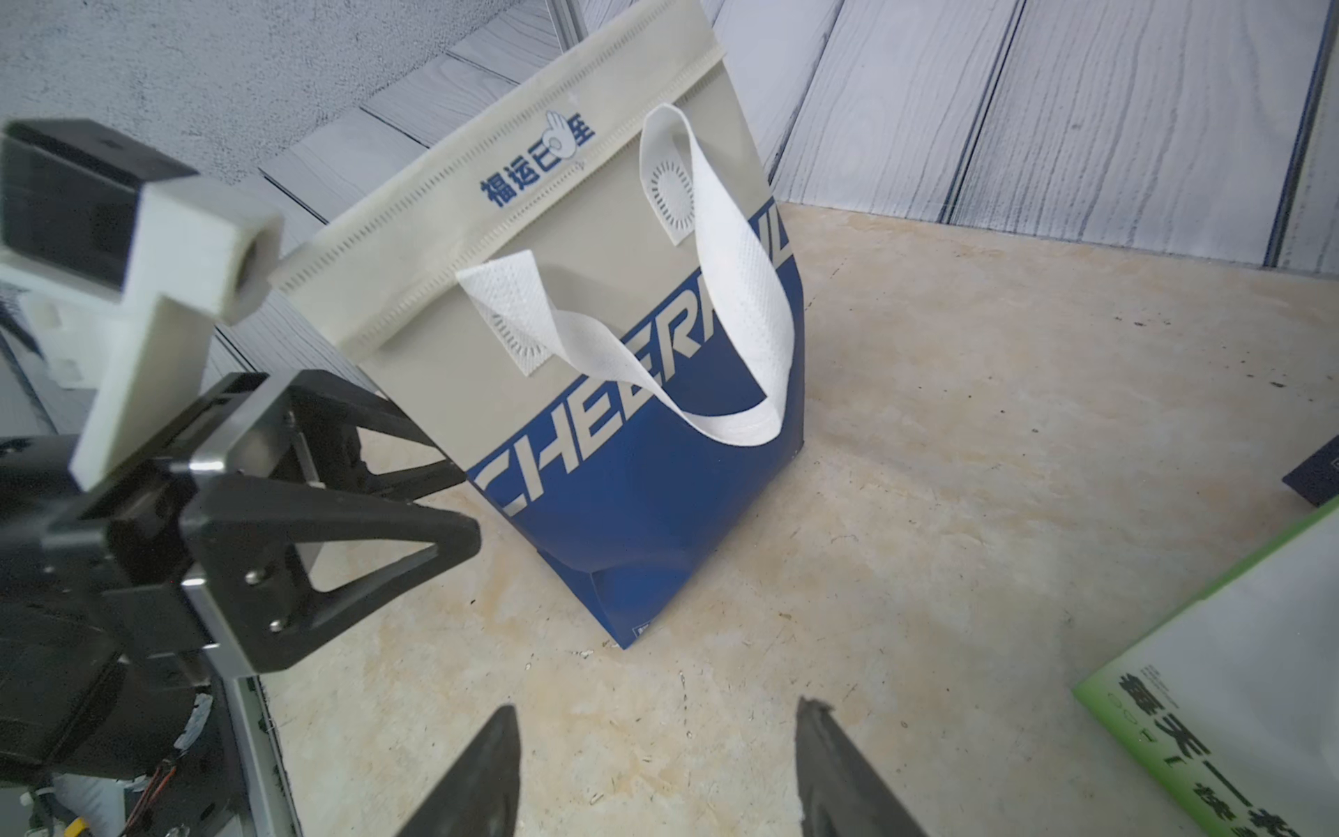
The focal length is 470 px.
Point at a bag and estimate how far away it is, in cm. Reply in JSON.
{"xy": [579, 234], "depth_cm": 18.2}
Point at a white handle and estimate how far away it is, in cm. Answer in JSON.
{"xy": [537, 329], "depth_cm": 17.0}
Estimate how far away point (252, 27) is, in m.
0.439
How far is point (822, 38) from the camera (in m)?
0.444
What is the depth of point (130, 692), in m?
0.318
